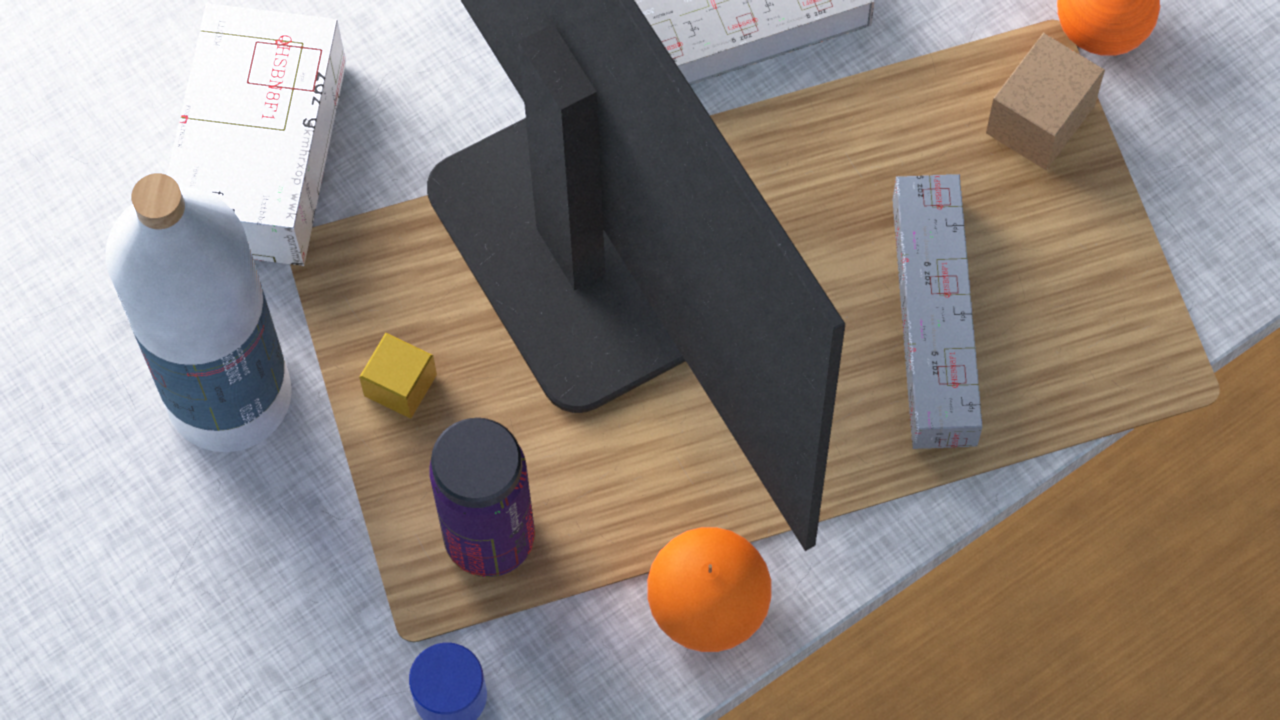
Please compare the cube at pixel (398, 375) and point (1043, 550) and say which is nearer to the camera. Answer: cube at pixel (398, 375)
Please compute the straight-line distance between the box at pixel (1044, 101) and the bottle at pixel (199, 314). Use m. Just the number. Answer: 0.63
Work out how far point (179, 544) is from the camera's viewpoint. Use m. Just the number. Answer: 2.00
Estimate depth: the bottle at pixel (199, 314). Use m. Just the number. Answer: 1.82
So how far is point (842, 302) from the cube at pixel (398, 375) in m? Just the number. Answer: 0.32
